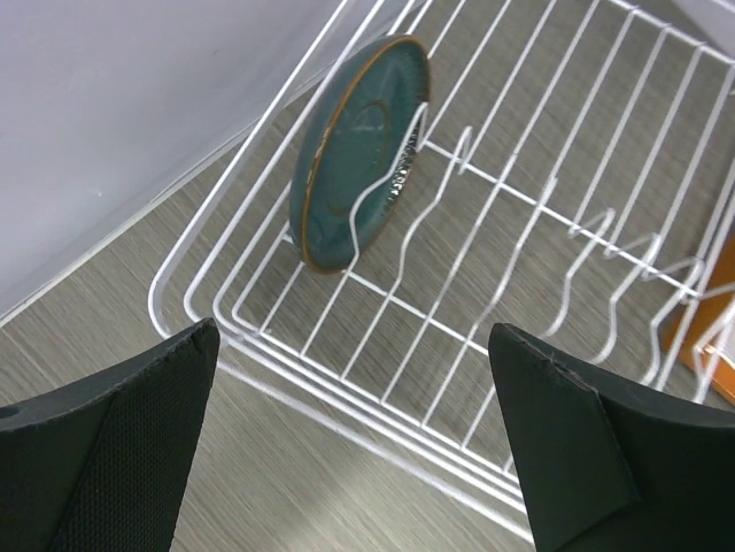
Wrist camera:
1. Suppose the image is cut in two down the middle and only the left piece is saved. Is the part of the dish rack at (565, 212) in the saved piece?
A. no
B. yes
A. no
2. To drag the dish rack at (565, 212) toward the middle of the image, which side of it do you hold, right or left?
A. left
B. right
A. left
